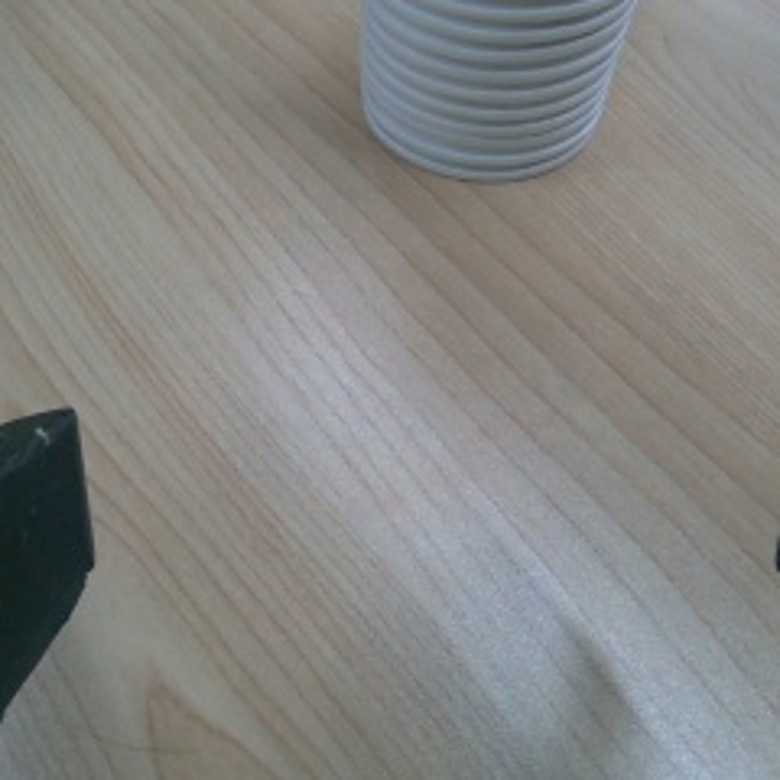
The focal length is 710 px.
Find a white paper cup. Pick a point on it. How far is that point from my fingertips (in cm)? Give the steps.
Where the fingertips would meet: pixel (425, 430), depth ≈ 11.2 cm
White paper cup: pixel (489, 73), depth ≈ 17.1 cm
Forward = object depth − fingertip depth = 17.1 − 11.2 = 5.9 cm
Right of the fingertips ≈ 2.0 cm
Down from the fingertips ≈ -8.3 cm
Total distance = √(forward² + right² + down²) = √(5.9² + 2.0² + (-8.3)²) = 10.4 cm
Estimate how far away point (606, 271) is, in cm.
18.2
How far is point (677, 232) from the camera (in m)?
0.189
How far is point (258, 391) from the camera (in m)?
0.164
